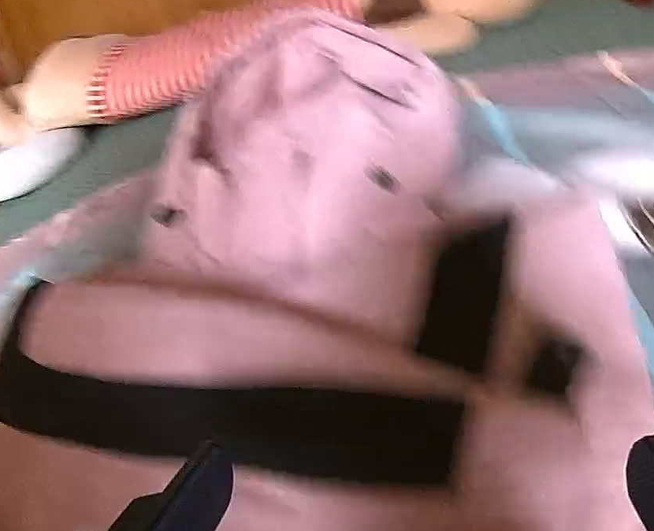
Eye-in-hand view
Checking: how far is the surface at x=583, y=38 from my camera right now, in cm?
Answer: ~64.5 cm
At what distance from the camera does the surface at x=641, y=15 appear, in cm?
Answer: ~71.5 cm
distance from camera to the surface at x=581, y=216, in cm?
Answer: ~24.3 cm
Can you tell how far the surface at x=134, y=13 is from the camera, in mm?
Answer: ~1015 mm
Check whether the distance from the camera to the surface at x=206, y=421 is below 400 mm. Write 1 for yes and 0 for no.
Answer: 1
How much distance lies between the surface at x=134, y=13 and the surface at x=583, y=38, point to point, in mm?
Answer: ~996 mm
